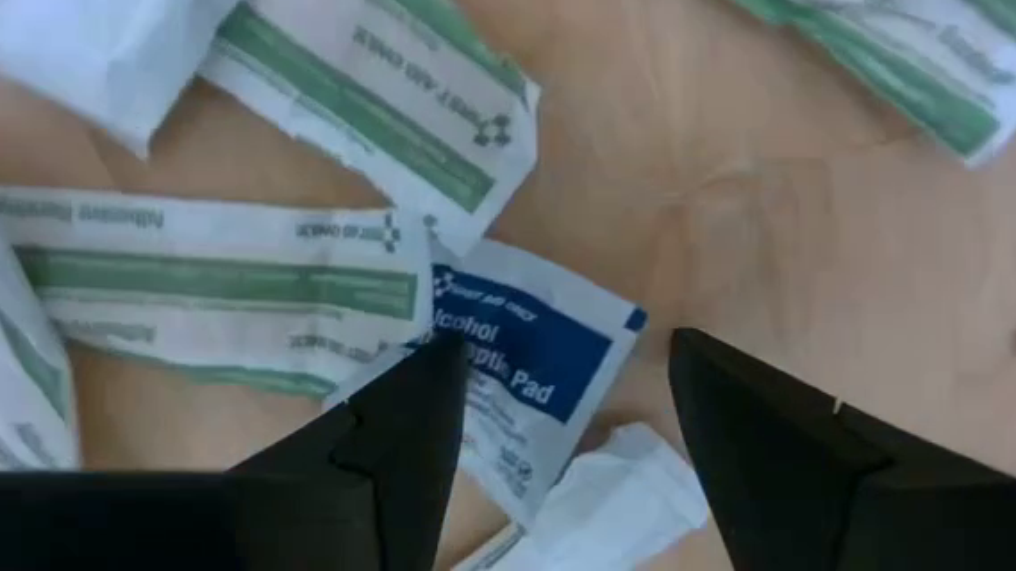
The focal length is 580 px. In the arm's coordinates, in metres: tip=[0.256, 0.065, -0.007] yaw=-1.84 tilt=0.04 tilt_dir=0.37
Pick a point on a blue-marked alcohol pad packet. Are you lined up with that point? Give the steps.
Blue-marked alcohol pad packet: pixel (534, 366)
Going straight down, the gripper lands at: (572, 352)
Error right in the picture ≈ -0.007 m
Error up in the picture ≈ -0.001 m
Picture right, in the arm's axes = (cos(yaw), sin(yaw)) = (cos(-1.84), sin(-1.84)) = (-0.266, -0.964)
Picture up, in the arm's axes = (-sin(yaw), cos(yaw)) = (0.964, -0.266)
Move = error right × picture right + error up × picture up = -0.007 × (-0.266, -0.964) + (-0.001) × (0.964, -0.266) = (0.001, 0.007) m
Target = tip + move = (0.256, 0.065) + (0.001, 0.007) = (0.257, 0.072) m
Distance to move = √(0.001² + 0.007²) = 0.007 m
Lined up (within 0.02 m)? 0.007 < 0.02, so yes
